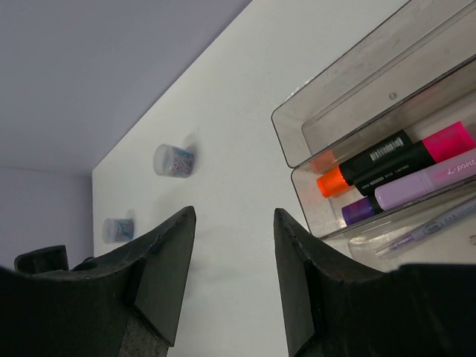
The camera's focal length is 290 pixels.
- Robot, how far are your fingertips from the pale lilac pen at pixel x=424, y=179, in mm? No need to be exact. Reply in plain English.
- roughly 193 mm
